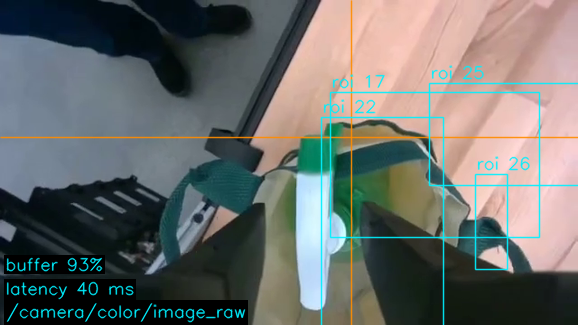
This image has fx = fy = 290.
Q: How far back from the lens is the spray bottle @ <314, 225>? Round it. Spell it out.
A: Twelve centimetres.
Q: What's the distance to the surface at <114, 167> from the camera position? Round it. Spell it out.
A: One hundred twenty-five centimetres.
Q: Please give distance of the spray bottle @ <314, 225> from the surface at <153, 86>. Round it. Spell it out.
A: One hundred twenty-six centimetres.
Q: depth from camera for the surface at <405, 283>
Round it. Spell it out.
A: Seven centimetres.
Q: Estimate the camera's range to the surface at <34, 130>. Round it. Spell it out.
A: One hundred twenty-eight centimetres.
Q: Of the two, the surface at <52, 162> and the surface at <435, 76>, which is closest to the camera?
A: The surface at <435, 76>.
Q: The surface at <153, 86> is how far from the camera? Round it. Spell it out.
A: One hundred twenty centimetres.
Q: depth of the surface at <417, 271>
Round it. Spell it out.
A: Seven centimetres.
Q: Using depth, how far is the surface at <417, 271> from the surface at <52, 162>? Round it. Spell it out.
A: One hundred sixty-two centimetres.
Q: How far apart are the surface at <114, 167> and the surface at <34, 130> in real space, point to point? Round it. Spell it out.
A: Forty-one centimetres.
